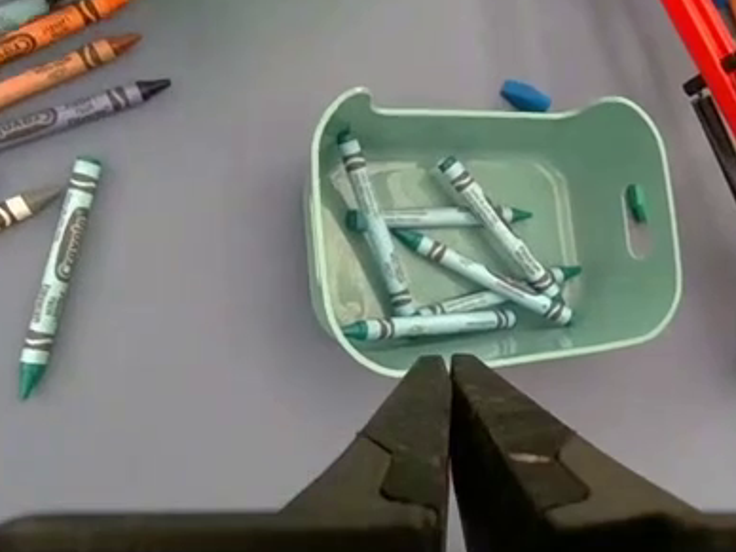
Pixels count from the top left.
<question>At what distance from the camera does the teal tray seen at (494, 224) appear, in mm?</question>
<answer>~276mm</answer>
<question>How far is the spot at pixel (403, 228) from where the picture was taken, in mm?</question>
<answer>~277mm</answer>
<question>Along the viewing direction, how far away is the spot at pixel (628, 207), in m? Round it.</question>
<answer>~0.27m</answer>
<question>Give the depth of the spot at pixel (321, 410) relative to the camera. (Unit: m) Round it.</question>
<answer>~0.26m</answer>
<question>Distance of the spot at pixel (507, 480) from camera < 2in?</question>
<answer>No</answer>
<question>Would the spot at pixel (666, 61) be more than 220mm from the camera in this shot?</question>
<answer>Yes</answer>
